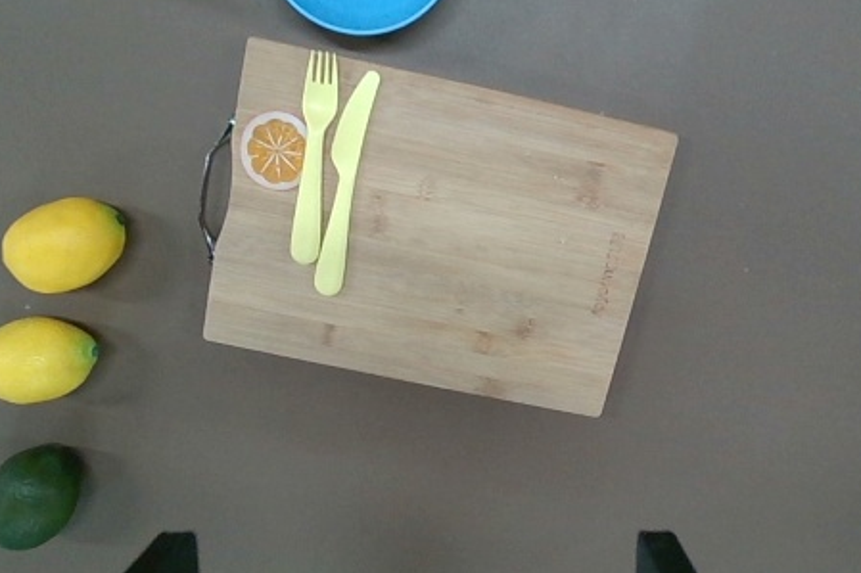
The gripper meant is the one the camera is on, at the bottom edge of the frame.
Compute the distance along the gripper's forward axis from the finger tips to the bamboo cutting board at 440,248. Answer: The gripper's remaining advance to be level with the bamboo cutting board at 440,248 is 418 mm.
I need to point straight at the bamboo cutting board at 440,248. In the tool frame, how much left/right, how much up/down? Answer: To line the gripper up with the bamboo cutting board at 440,248 in its own frame, it should move 11 mm left and 40 mm up.
